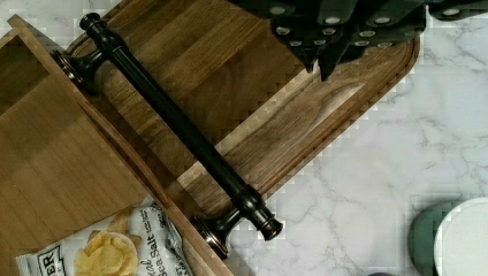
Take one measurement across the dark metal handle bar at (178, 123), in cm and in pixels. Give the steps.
Real size ≈ 31.0 cm
Edge pixels: (84, 16), (276, 234)
Apparent size = √((276 - 84)² + (234 - 16)²) = 290 px
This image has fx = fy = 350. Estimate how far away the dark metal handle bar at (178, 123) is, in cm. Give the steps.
Depth = focal length × real size / apparent size = 350 × 31.0 / 290 = 37.4 cm
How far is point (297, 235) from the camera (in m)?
0.424
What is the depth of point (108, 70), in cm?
44.8
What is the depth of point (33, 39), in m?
0.342
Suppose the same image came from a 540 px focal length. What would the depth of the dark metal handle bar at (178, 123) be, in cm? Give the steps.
Depth = focal length × real size / apparent size = 540 × 31.0 / 290 = 57.7 cm
